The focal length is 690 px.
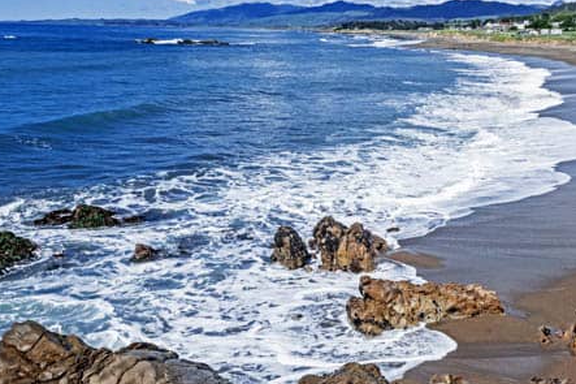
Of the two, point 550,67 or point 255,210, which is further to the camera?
point 550,67

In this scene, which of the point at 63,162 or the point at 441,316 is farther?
the point at 63,162

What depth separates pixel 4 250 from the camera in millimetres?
13445

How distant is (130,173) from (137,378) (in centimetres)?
1474

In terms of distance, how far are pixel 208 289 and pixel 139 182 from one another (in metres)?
8.81

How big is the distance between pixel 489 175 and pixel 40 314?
13.0m

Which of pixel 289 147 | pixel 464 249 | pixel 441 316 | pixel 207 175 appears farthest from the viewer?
pixel 289 147

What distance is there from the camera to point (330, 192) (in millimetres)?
18563

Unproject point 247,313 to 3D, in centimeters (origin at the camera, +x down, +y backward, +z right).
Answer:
(187, -1082, -60)

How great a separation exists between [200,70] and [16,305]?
53.9m

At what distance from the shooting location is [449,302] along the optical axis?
9883 millimetres

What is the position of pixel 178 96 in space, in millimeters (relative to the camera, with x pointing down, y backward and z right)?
(-5540, -41344, -6275)

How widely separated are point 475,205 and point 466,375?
8539 millimetres

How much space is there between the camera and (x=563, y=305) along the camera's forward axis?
1013 cm

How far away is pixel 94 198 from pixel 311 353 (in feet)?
35.0

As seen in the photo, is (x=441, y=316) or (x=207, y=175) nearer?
(x=441, y=316)

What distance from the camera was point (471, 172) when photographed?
65.9 feet

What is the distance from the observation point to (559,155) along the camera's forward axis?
21814mm

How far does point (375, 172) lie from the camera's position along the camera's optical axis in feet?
68.1

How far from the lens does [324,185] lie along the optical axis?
19.4m

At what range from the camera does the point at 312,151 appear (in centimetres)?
2464

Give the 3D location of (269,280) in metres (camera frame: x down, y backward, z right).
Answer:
(1.55, -12.22, -0.30)

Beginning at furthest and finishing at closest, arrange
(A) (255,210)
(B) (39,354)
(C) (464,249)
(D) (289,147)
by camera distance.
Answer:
(D) (289,147) → (A) (255,210) → (C) (464,249) → (B) (39,354)
